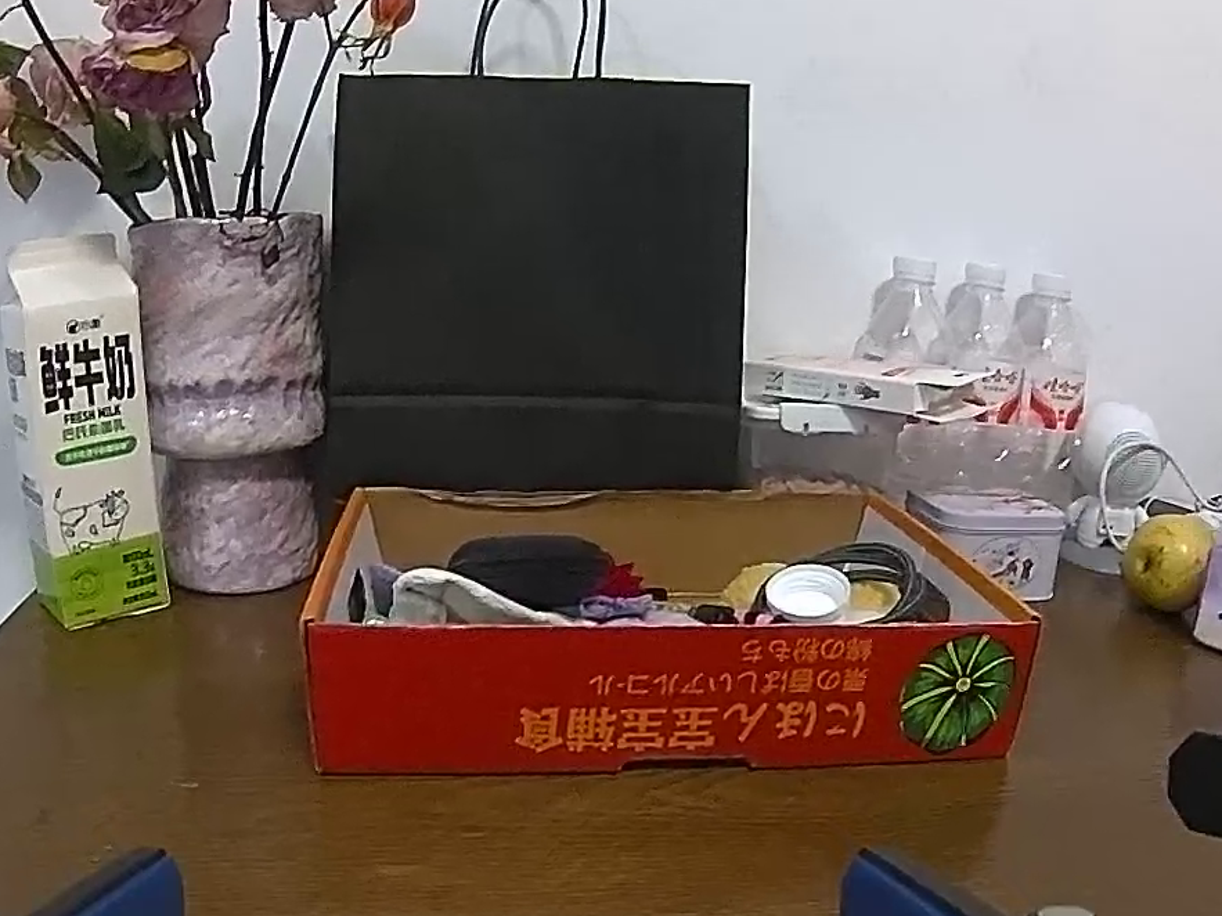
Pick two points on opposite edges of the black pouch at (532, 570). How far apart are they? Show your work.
Actual size ≈ 7.5 cm
Endpoints: (447, 561), (606, 578)
Apparent size = sqrt((606 - 447)^2 + (578 - 561)^2) = 160 px
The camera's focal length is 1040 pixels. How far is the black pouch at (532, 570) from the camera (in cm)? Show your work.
Depth = focal length * actual size / apparent size = 1040 * 7.5 / 160 = 48.8 cm
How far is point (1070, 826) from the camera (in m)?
0.39
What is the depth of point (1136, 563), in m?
0.64
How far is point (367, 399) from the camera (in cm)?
61.6
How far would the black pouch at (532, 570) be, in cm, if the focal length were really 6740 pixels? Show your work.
Depth = focal length * actual size / apparent size = 6740 * 7.5 / 160 = 315.9 cm
